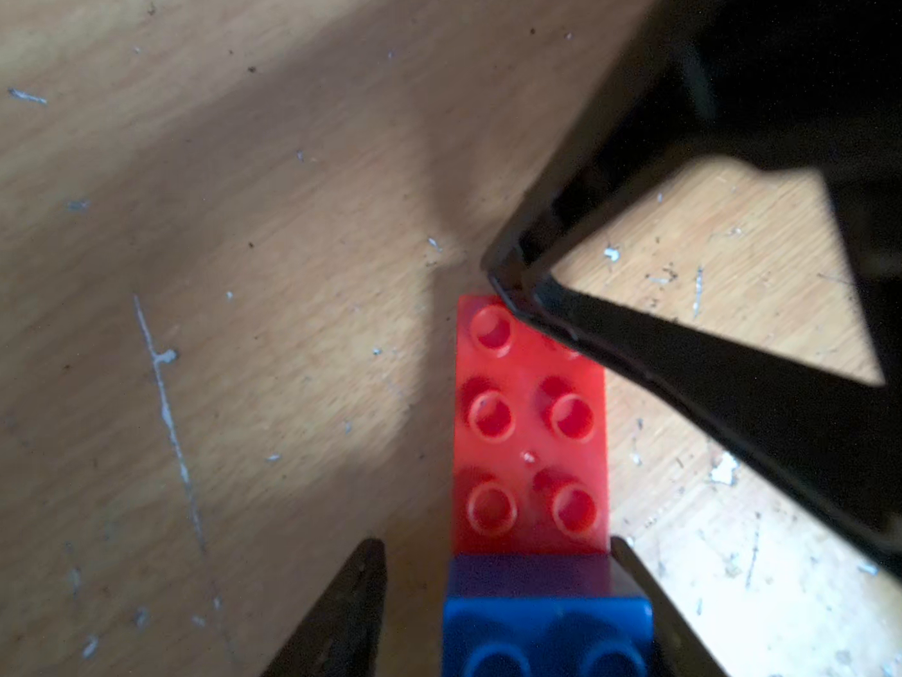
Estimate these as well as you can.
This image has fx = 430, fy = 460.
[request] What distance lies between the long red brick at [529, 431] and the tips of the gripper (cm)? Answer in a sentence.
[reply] Right now, the long red brick at [529, 431] is 3.0 centimetres from the gripper tips.
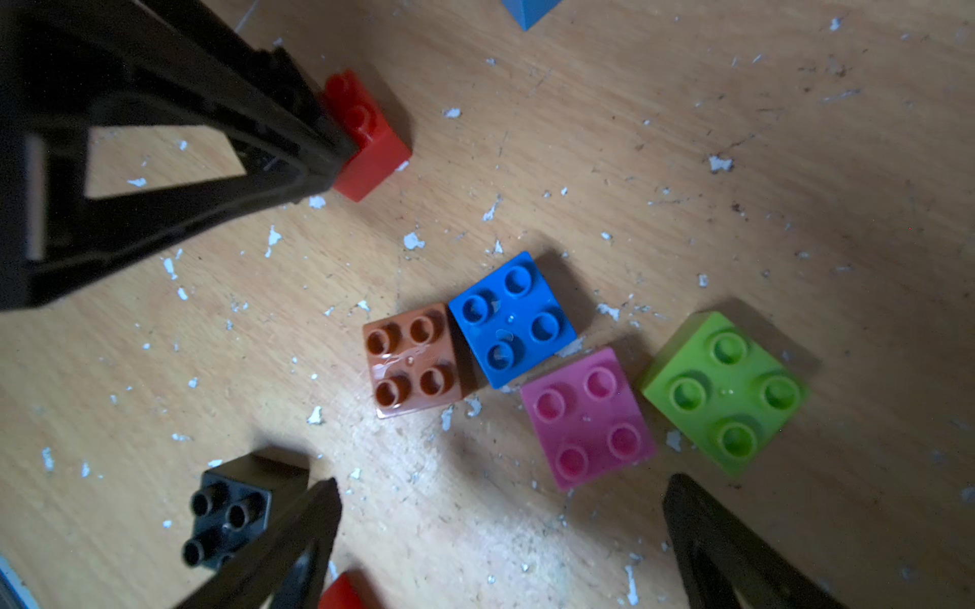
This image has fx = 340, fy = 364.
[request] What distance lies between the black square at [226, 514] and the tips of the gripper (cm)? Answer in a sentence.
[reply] Right now, the black square at [226, 514] is 9.9 centimetres from the gripper tips.
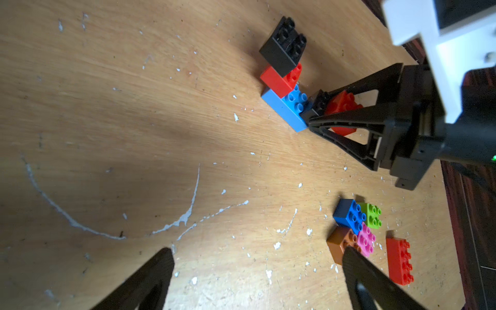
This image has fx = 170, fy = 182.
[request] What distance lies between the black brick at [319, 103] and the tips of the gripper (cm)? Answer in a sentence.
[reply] Right now, the black brick at [319, 103] is 16.4 centimetres from the gripper tips.
